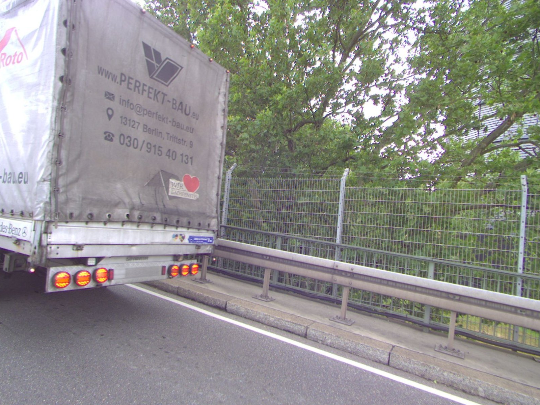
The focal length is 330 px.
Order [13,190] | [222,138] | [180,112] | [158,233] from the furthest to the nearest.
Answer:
[222,138] > [180,112] > [158,233] > [13,190]

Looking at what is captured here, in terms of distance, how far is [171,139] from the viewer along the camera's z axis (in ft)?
12.8

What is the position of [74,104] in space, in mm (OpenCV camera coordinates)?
(-1638, -788, 2773)

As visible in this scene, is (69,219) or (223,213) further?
(223,213)

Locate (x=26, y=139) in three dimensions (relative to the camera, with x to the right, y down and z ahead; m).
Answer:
(-2.10, -0.53, 2.85)

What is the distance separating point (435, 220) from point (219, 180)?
12.8 feet

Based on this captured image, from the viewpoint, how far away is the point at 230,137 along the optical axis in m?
4.57

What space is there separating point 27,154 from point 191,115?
5.88 feet

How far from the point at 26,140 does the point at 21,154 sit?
127 mm

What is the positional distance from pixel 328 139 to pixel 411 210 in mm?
2299

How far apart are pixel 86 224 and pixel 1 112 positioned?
1.41m

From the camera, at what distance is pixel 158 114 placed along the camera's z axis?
3.66 meters

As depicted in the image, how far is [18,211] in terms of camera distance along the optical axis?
9.44 ft

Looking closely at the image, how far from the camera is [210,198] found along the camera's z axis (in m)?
4.37

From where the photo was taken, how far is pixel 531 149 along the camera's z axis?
7398 mm

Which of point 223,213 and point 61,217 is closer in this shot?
point 61,217

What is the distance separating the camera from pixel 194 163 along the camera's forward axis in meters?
4.16

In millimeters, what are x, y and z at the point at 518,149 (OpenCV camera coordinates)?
(5526, -1129, 7553)

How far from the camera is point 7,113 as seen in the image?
10.3 ft

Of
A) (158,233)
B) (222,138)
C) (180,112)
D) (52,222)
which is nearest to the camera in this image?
(52,222)

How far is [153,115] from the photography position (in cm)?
365

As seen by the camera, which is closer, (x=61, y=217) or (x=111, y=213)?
(x=61, y=217)

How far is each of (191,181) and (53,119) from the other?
1.70m
